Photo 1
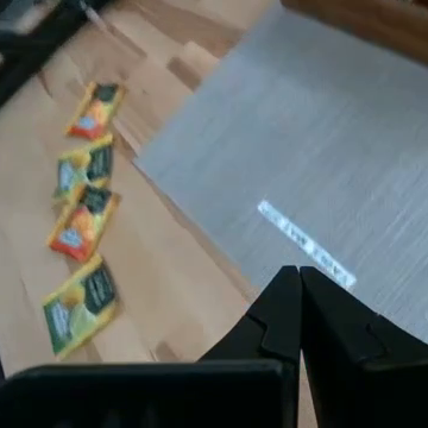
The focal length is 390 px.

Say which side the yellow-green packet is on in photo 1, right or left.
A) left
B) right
A)
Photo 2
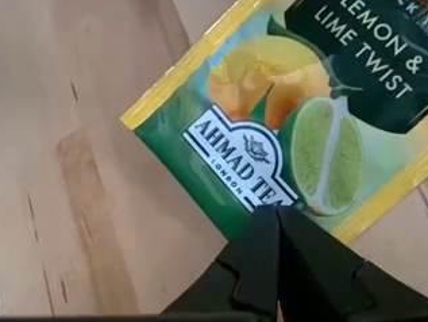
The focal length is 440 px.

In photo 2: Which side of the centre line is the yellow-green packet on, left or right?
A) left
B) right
B)
